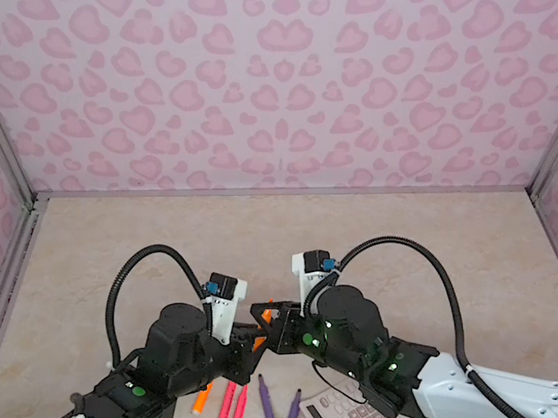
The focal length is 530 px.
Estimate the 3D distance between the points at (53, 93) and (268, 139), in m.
0.45
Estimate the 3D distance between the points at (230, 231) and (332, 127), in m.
0.31
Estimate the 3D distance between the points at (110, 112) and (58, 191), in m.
0.28
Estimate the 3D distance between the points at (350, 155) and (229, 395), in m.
0.59
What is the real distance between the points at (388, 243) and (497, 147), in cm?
61.8
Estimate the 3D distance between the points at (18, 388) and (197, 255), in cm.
41.7
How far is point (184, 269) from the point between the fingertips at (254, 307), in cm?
16.0
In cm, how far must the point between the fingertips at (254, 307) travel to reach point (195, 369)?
17.1
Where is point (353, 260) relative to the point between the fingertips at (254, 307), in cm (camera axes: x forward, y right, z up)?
-7.9, 13.5, 7.6
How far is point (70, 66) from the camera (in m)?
1.02
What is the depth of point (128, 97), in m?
1.08
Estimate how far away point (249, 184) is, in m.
1.25
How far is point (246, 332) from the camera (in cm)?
73.6
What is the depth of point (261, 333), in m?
0.77
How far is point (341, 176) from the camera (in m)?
1.24
